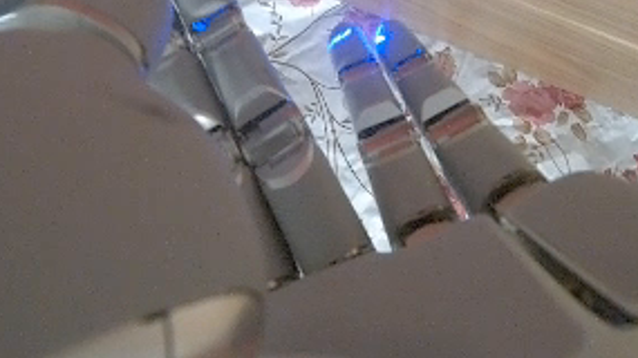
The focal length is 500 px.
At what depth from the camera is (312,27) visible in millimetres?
570

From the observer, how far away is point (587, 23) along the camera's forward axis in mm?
394

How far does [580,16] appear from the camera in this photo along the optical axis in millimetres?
388

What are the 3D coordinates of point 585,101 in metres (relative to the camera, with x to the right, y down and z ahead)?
(0.306, -0.082, 0.561)

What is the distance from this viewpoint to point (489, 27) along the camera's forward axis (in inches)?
18.90

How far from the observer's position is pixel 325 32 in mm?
569

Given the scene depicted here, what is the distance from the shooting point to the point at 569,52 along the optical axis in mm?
460

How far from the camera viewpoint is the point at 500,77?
55.9 cm

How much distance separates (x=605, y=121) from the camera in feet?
1.838

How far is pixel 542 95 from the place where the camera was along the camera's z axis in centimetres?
55.9
